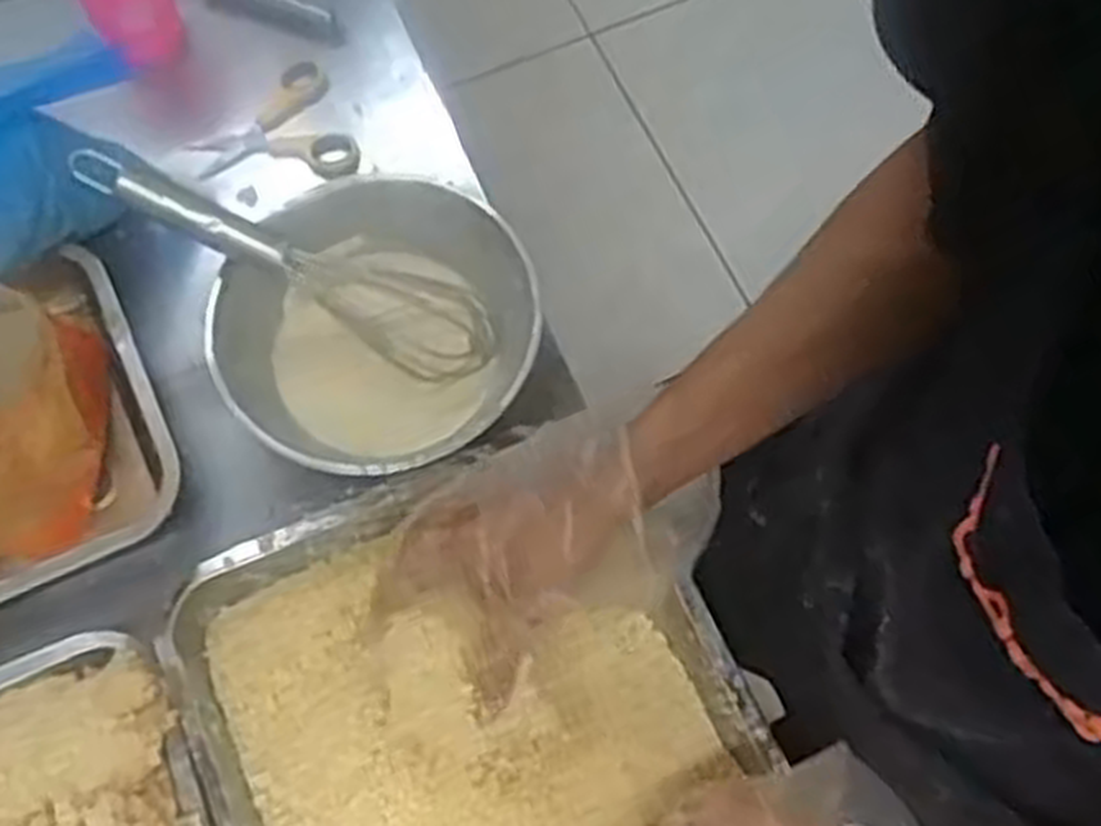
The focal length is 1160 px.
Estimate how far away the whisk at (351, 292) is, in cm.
71.1
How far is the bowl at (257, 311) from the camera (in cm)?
71.2
